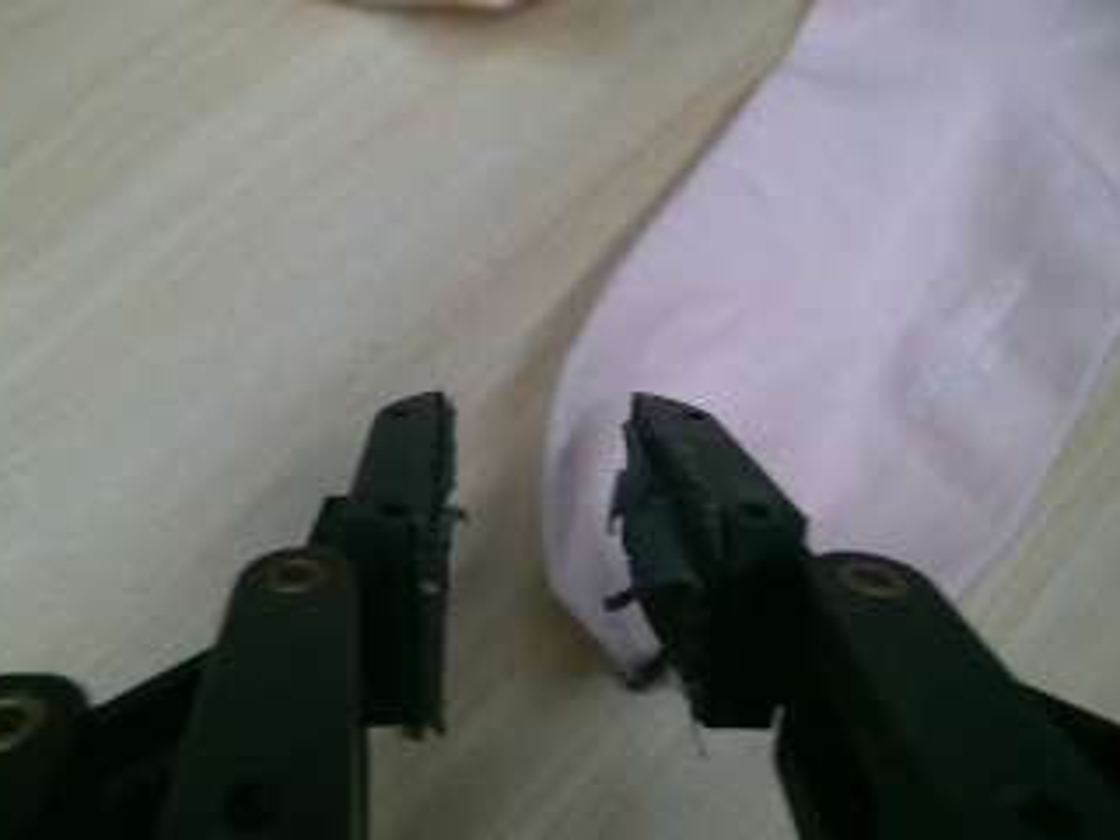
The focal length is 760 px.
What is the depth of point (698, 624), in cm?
7.5
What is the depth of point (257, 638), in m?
0.062
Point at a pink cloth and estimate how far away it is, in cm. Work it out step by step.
Position in the image: (883, 278)
Edge pixels: (688, 184), (1066, 430)
Size in the image = √((1066 - 688)² + (430 - 184)²) = 451 px
True size ≈ 8.0 cm
Distance = focal length · true size / size in the image = 760 · 8.0 / 451 = 13.5 cm
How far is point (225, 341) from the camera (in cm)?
13.1
